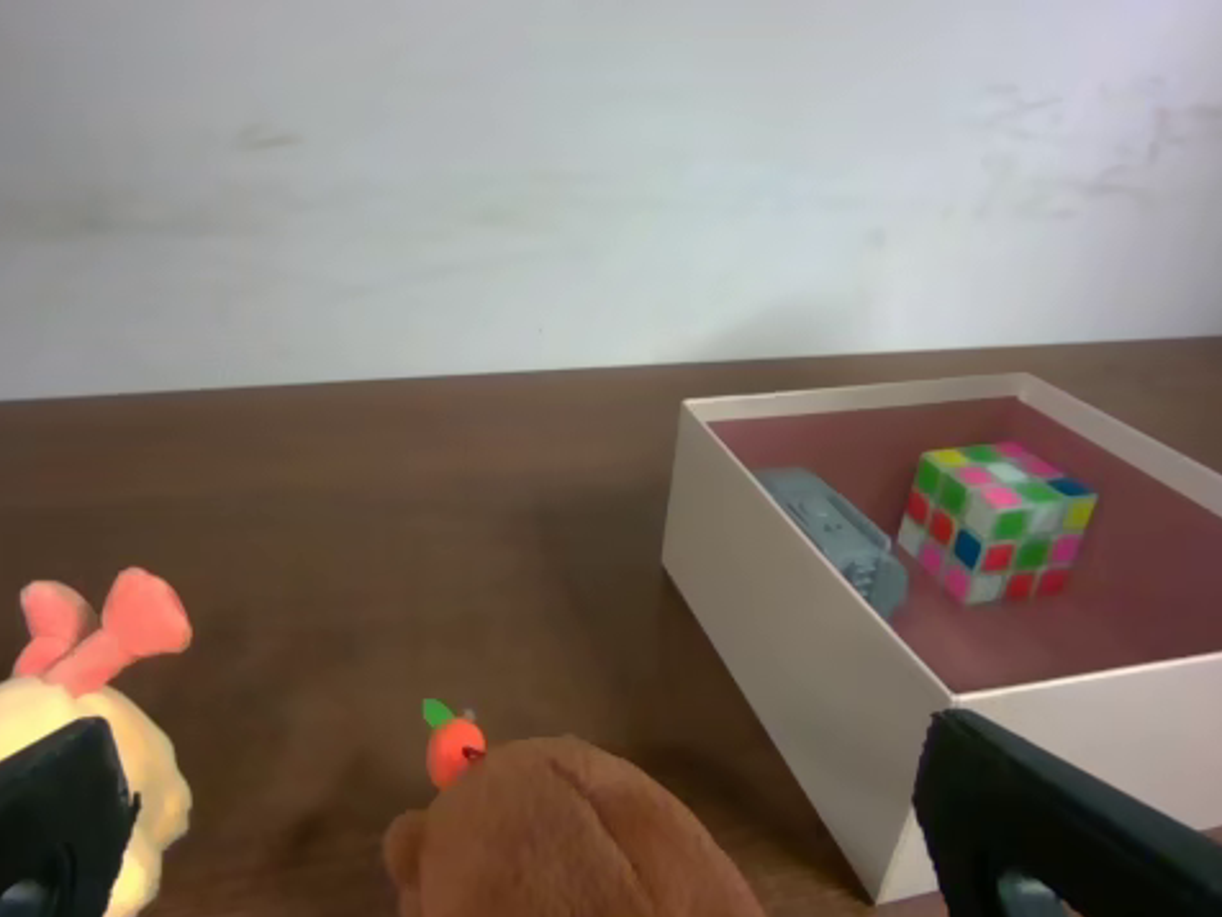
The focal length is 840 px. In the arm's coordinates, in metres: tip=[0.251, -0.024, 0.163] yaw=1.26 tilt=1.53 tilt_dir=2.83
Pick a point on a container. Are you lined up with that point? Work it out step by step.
Container: at (786, 592)
Spot straight below the gripper: below the picture
Gap right in the picture ≈ 0.096 m
Gap up in the picture ≈ 0.177 m
Picture right, in the arm's axes = (cos(yaw), sin(yaw)) = (cos(1.26), sin(1.26)) = (0.306, 0.952)
Picture up, in the arm's axes = (-sin(yaw), cos(yaw)) = (-0.952, 0.306)
Move = gap right * picture right + gap up * picture up = 0.096 * (0.306, 0.952) + 0.177 * (-0.952, 0.306) = (-0.139, 0.146) m
Goal = tip + move = (0.251, -0.024) + (-0.139, 0.146) = (0.112, 0.122) m
Distance to move = sqrt((-0.139)^2 + 0.146^2) = 0.202 m
Lined up (within 0.02 m)? 0.202 >= 0.02, so no
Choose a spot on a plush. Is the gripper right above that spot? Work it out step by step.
Plush: at (568, 823)
Spot straight below the gripper: below the picture
Gap right in the picture ≈ 0.012 m
Gap up in the picture ≈ 0.061 m
Picture right, in the arm's axes = (cos(yaw), sin(yaw)) = (cos(1.26), sin(1.26)) = (0.306, 0.952)
Picture up, in the arm's axes = (-sin(yaw), cos(yaw)) = (-0.952, 0.306)
Move = gap right * picture right + gap up * picture up = 0.012 * (0.306, 0.952) + 0.061 * (-0.952, 0.306) = (-0.054, 0.030) m
Goal = tip + move = (0.251, -0.024) + (-0.054, 0.030) = (0.197, 0.006) m
Distance to move = sqrt((-0.054)^2 + 0.030^2) = 0.062 m
Lined up (within 0.02 m)? 0.062 >= 0.02, so no
